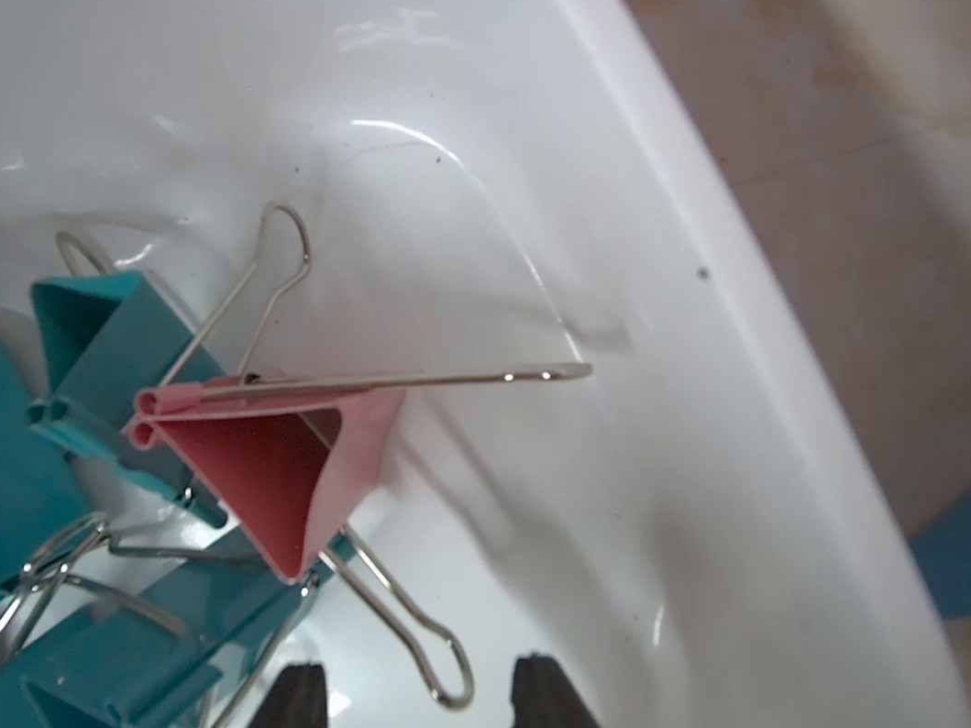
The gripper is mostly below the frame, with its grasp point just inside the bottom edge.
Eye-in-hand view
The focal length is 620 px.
From the tips of the fingers, how far is it to the teal clip located at (103,336) (m)? Number only.
0.073
If I want the fingers aimed exactly at the pink clip located at (286,512), how do I shift them without going forward (m)? Number only. Positive means right and down.
-0.020, -0.027
